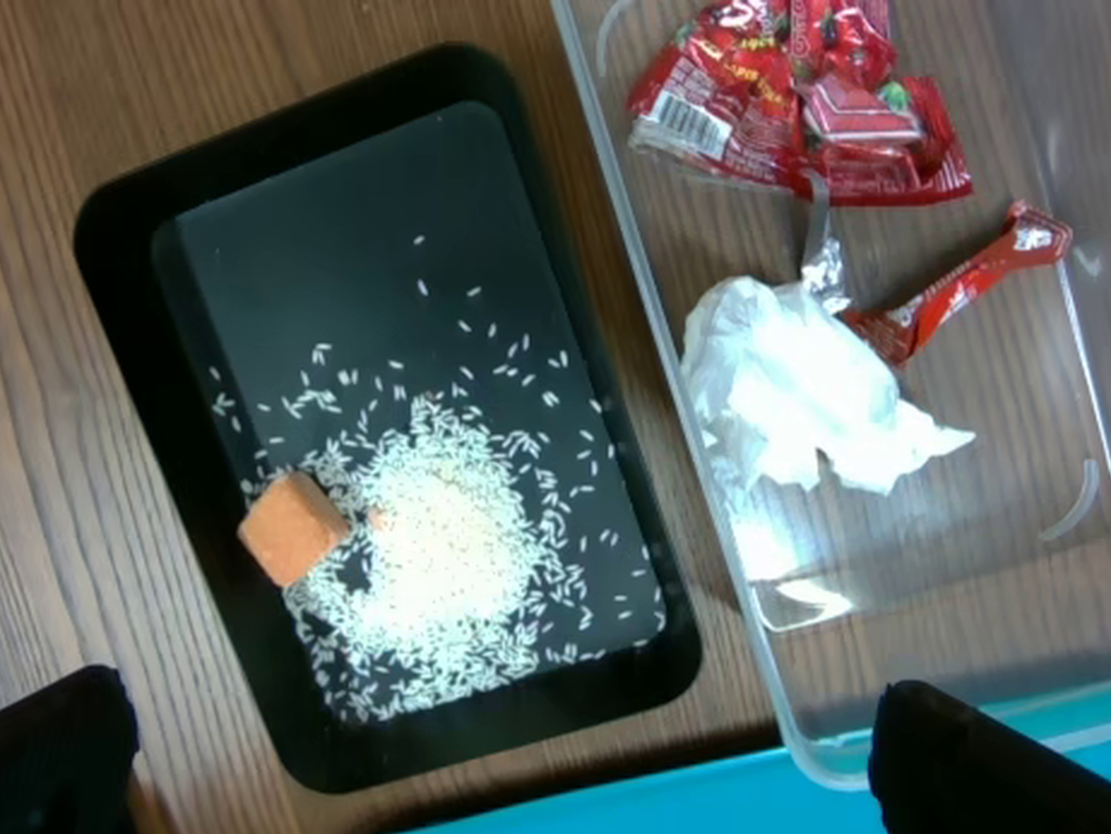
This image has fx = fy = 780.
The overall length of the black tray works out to 277 millimeters.
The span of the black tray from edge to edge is 190 millimeters.
